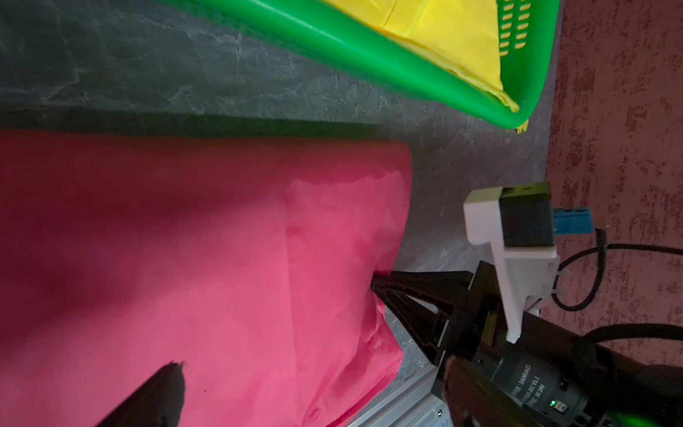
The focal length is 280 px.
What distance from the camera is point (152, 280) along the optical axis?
12.3 centimetres

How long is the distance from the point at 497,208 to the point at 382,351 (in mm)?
157

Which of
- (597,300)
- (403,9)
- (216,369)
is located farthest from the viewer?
(597,300)

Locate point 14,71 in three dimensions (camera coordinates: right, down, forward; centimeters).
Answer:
(-14.2, -5.8, 10.9)

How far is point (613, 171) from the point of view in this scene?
592 millimetres

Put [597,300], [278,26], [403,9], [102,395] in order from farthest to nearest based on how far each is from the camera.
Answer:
[597,300] > [403,9] > [102,395] > [278,26]

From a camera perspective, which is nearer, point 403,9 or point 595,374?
point 403,9

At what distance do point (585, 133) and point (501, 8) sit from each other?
0.484 metres

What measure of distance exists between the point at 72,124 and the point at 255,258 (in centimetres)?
10.7

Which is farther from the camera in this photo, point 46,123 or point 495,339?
point 495,339

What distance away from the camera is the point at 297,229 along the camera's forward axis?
171mm

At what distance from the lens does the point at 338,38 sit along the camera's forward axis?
106 mm

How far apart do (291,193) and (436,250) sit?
25.0cm

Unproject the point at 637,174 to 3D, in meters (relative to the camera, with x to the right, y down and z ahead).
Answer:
(0.539, -0.067, 0.570)

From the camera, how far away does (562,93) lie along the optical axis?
638 mm

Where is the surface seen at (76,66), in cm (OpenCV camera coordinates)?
(-12.6, -6.5, 12.2)

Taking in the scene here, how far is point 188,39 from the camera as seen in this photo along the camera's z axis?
154 mm

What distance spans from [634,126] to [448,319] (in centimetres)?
61.6

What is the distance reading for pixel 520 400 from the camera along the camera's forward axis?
7.81 inches

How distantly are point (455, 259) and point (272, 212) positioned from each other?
313 mm

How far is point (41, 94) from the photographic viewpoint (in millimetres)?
115

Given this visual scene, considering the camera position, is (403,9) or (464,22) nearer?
(403,9)

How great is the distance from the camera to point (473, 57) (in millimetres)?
220
